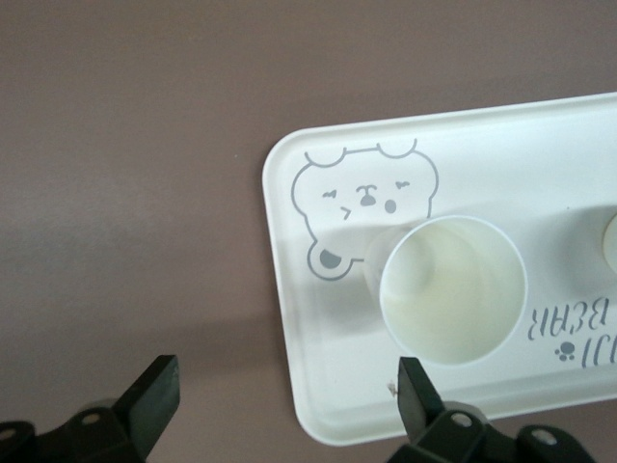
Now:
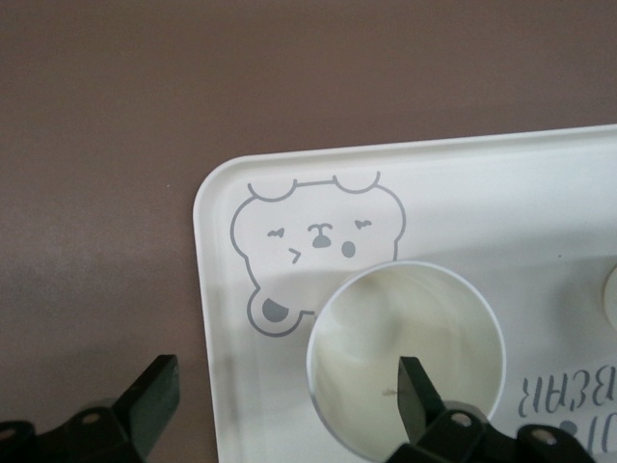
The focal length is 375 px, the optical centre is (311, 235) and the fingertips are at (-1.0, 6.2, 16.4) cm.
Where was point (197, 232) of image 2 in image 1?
[266, 196]
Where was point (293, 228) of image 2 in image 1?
[344, 189]
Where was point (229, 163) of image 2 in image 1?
[291, 136]
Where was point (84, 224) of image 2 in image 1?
[167, 191]
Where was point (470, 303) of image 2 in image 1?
[501, 248]
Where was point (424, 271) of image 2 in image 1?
[463, 222]
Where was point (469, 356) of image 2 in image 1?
[494, 289]
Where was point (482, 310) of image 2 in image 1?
[511, 254]
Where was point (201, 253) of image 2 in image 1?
[271, 213]
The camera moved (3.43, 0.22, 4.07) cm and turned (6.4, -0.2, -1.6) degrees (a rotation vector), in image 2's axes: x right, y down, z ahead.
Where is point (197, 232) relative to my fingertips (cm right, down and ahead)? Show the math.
Same point in image 1: (266, 196)
Lens distortion: small
With the camera's turn undone = (266, 196) rotated by (-6.4, 0.2, 1.6) degrees = (268, 237)
Disparity in x = 268 − 197 = 71 px
Pixels from centre = 268 − 311 = -43 px
Depth = (focal length × move right − pixels from centre × move ahead) ÷ disparity = (375 × 3.43 − (-43) × 4.07) ÷ 71 = (1286.25 − (-175.01)) ÷ 71 = 1461.26 ÷ 71 = 20.6 cm
Right of the camera = (x − centre x) × depth ÷ focal length = (197 − 311) × 20.6 ÷ 375 = -6.3 cm
Down from the camera = (y − centre y) × depth ÷ focal length = (232 − 235) × 20.6 ÷ 375 = -0.2 cm
Offset = (right, down, depth) − fingertips = (-6.3, -0.2, 20.6) − (-1.0, 6.2, 16.4) = (-5.3, -6.4, 4.2) cm
Would closing now pinch that exact spot? no
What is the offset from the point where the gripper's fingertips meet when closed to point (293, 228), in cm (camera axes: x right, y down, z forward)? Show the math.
Same point in image 1: (344, 189)
Lens distortion: small
With the camera's turn undone = (344, 189) rotated by (-6.4, 0.2, 1.6) degrees = (346, 232)
Disparity in x = 346 − 293 = 53 px
Pixels from centre = 346 − 311 = 35 px
Depth = (focal length × move right − pixels from centre × move ahead) ÷ disparity = (375 × 3.43 − 35 × 4.07) ÷ 53 = (1286.25 − 142.45) ÷ 53 = 1143.8 ÷ 53 = 21.6 cm
Right of the camera = (x − centre x) × depth ÷ focal length = (293 − 311) × 21.6 ÷ 375 = -1.0 cm
Down from the camera = (y − centre y) × depth ÷ focal length = (228 − 235) × 21.6 ÷ 375 = -0.4 cm
Offset = (right, down, depth) − fingertips = (-1.0, -0.4, 21.6) − (-1.0, 6.2, 16.4) = (0.0, -6.6, 5.2) cm
Would closing now pinch that exact spot? no
